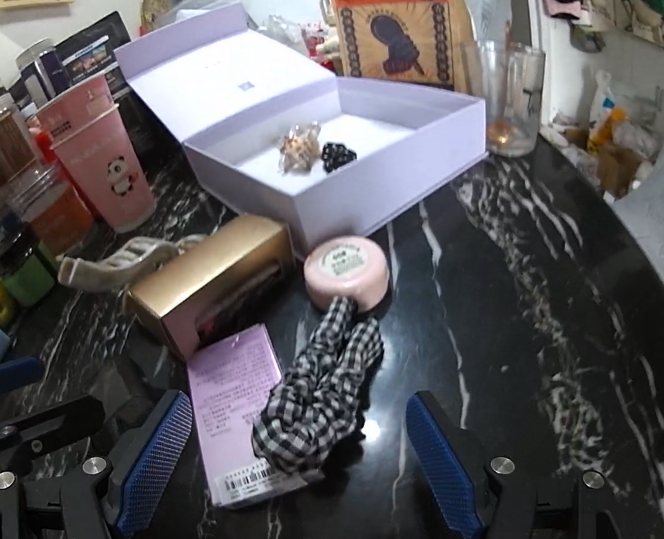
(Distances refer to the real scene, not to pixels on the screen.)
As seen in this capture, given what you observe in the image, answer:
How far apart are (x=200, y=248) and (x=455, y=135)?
0.221m

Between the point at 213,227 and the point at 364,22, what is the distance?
1.004ft

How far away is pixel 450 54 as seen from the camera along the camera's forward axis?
0.320 meters

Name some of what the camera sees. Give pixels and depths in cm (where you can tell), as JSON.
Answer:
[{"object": "open lilac gift box", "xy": [446, 152], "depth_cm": 26.8}, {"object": "clear hair clip", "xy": [300, 144]}, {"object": "pink round case", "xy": [348, 268], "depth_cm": 19.8}, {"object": "black marble table", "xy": [503, 310], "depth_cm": 18.3}, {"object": "checked scrunchie", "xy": [323, 394], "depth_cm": 13.4}, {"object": "glass", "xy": [511, 96]}]

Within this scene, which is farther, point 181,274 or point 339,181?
point 339,181

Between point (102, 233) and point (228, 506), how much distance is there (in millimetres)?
372

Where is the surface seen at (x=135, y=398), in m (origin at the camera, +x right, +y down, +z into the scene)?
(-0.095, 0.062, 0.140)

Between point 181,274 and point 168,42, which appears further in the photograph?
point 168,42

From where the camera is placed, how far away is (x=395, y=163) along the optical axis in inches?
9.26

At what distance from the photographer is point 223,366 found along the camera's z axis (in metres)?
0.171

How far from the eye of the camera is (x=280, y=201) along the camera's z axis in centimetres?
21.3

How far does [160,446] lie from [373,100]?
0.414m

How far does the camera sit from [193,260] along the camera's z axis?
0.639ft

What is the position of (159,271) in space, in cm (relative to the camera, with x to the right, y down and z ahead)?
(-10.3, 0.0, 18.9)

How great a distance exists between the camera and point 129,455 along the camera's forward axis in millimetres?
70

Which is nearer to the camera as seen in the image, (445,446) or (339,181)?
(445,446)

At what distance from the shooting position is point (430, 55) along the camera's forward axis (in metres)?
0.334

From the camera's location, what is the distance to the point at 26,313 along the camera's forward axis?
0.923 ft
